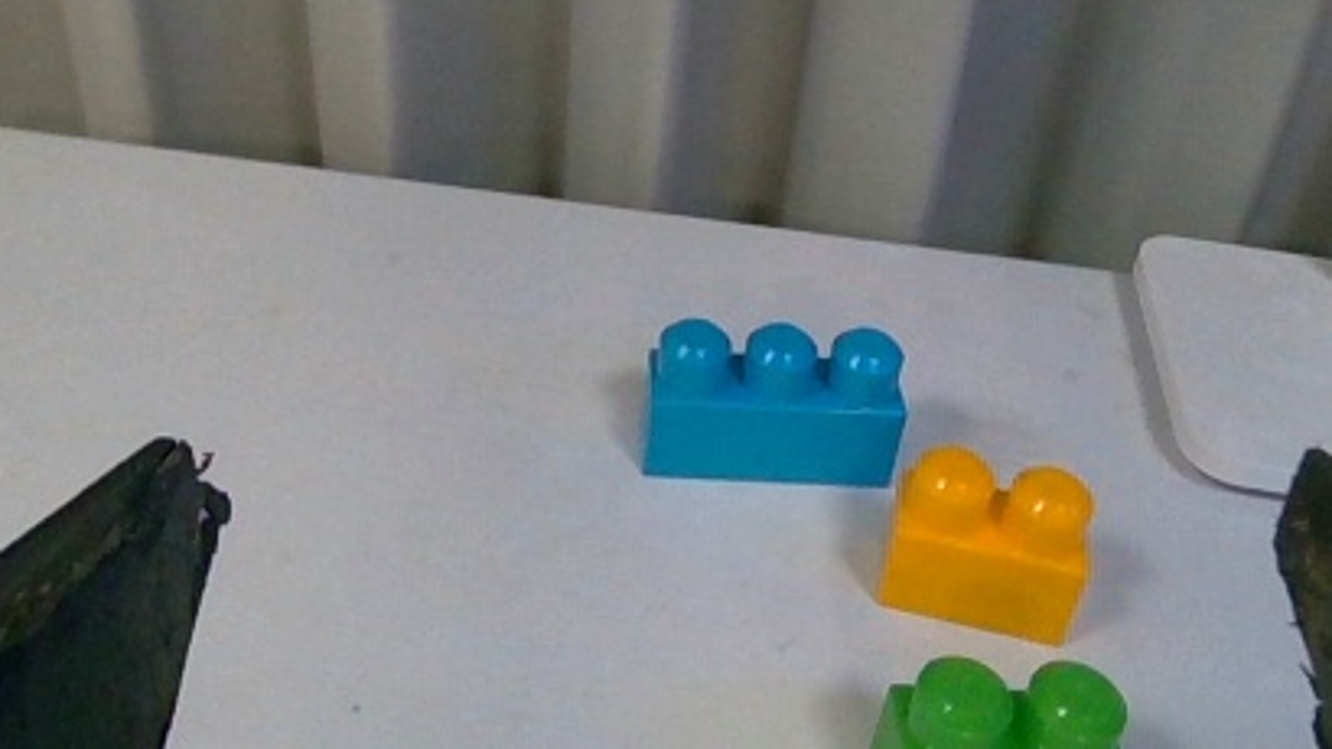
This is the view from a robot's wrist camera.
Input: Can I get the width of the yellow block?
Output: 2.5 inches.
